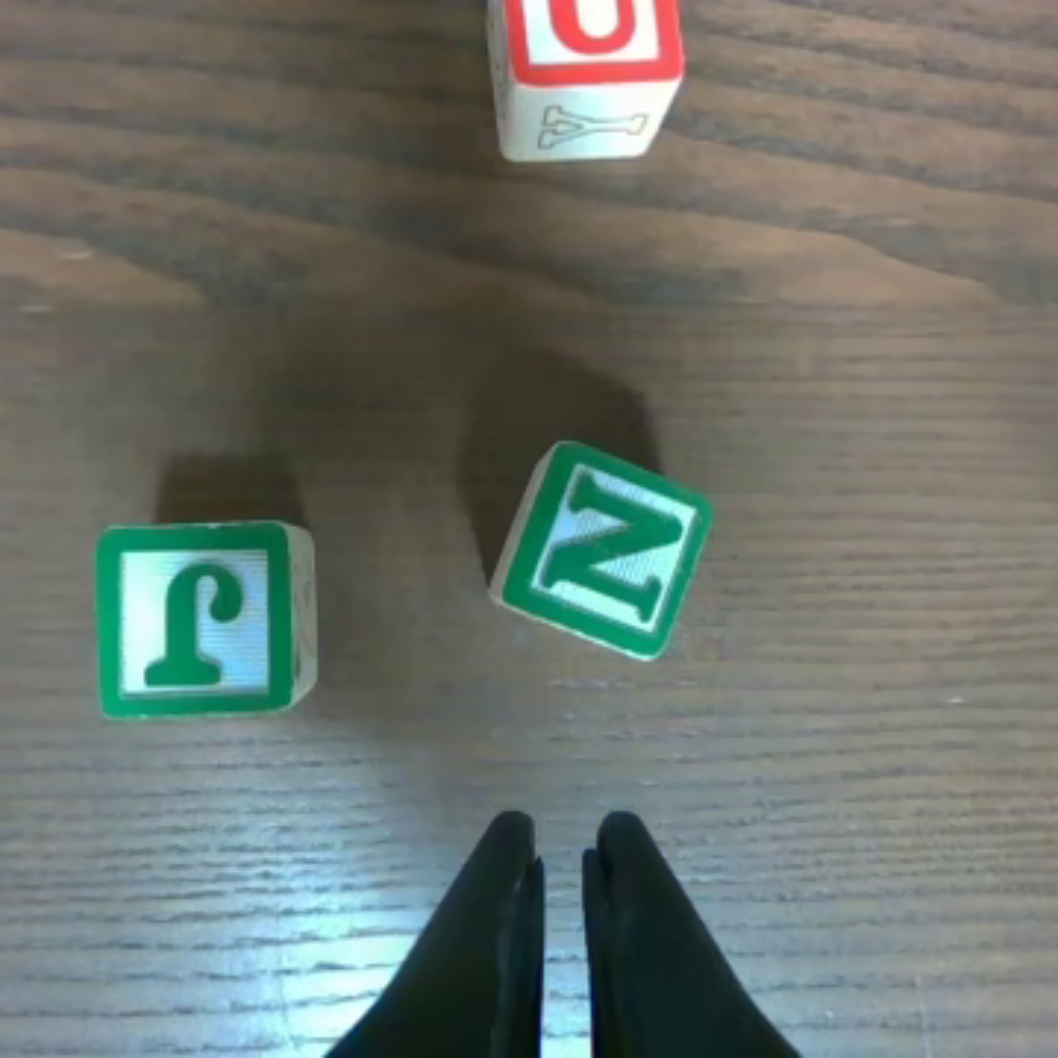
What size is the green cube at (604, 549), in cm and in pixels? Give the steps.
True span ≈ 3.1 cm
Opposite edges: (515, 515), (688, 581)
Span in pixels = √((688 - 515)² + (581 - 515)²) = 185 px
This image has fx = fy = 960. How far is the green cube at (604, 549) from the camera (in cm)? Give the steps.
Distance = focal length × true span / span in pixels = 960 × 3.1 / 185 = 16.1 cm
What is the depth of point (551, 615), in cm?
15.6
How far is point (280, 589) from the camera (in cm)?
15.1
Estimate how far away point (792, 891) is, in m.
0.190
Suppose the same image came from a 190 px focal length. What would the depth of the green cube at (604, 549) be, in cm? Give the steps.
Distance = focal length × true span / span in pixels = 190 × 3.1 / 185 = 3.2 cm
